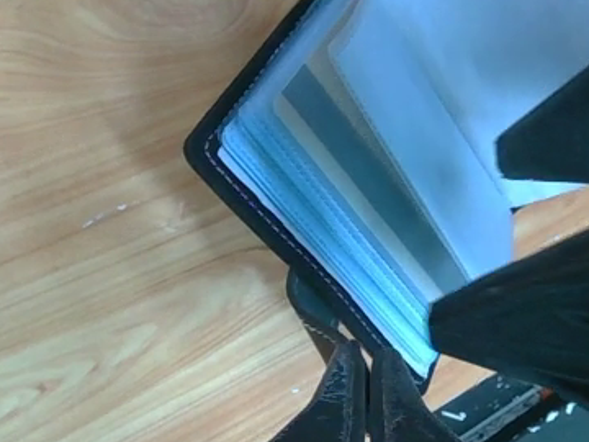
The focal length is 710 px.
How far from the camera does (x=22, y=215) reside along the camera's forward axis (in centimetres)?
19.5

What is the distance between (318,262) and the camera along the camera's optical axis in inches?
7.15

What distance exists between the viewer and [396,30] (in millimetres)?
209

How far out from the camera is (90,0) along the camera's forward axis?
193 mm

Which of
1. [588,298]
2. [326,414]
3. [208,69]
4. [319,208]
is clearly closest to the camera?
[326,414]

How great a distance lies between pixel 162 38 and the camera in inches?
7.92

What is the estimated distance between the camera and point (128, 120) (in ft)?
0.66

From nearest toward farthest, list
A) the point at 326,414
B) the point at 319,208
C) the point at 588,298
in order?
the point at 326,414 < the point at 588,298 < the point at 319,208

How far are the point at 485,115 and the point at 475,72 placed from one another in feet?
0.04

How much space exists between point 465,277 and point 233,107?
8.2 cm

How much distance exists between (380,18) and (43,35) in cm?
8.9

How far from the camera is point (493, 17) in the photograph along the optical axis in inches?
8.73

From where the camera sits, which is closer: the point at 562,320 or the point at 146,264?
the point at 562,320

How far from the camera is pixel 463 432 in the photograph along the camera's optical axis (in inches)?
10.97

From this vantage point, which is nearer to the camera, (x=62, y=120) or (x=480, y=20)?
(x=62, y=120)

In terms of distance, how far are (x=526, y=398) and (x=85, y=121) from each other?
204 millimetres

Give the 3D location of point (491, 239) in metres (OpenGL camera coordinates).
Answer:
(0.063, -0.006, -0.220)

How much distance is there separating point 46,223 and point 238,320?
0.204 ft

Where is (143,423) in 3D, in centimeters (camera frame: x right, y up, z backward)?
(-4.6, -6.2, -21.8)

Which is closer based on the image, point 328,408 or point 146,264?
point 328,408

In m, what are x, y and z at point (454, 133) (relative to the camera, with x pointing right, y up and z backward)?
(0.049, 0.027, -0.215)

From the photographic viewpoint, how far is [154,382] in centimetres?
21.7

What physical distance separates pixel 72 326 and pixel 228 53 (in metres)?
0.09
